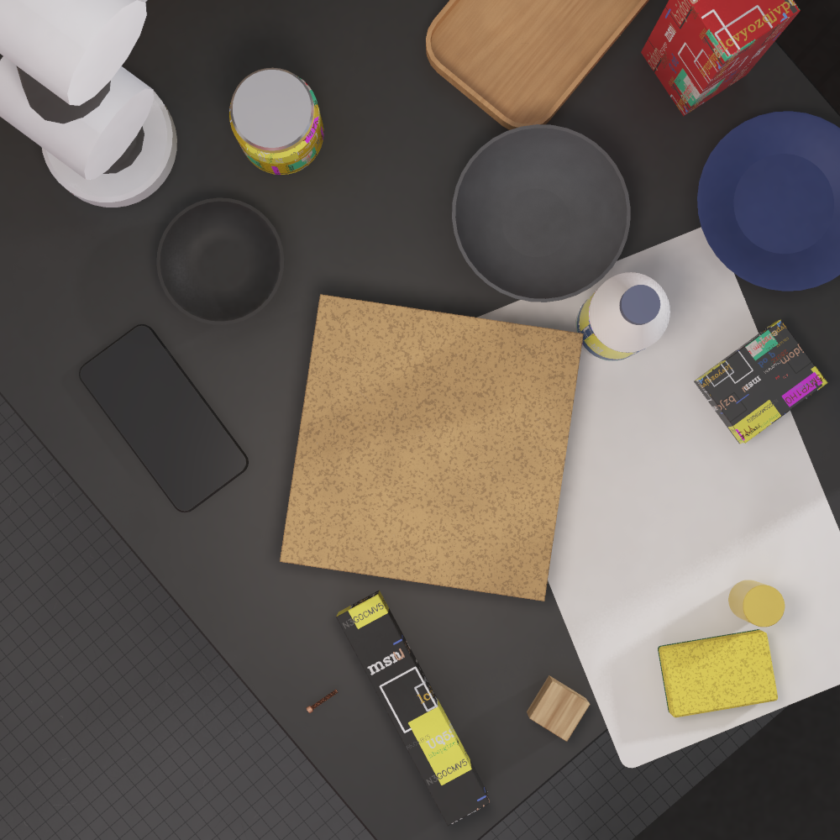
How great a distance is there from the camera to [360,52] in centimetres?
144.4

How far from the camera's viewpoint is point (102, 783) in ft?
7.554

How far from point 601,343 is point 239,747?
1.182 metres

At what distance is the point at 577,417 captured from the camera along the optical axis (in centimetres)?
143.5

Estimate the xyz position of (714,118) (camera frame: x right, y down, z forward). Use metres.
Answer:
(0.262, -0.268, 1.443)

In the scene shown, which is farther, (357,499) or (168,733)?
(168,733)

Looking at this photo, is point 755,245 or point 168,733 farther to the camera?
point 168,733

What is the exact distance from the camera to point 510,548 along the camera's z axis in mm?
1360

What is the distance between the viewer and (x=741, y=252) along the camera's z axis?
142.8 cm

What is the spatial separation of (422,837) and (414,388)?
1.301 feet

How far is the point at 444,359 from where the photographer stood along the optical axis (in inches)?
53.72

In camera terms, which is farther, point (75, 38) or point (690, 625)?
point (690, 625)

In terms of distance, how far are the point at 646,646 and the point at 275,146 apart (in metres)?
0.538

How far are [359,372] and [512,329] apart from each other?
13.3cm

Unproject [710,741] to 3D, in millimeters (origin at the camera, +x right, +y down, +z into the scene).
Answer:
(412, 456, 2306)

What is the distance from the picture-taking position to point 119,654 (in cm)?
230.8

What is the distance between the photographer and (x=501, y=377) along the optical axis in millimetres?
1364
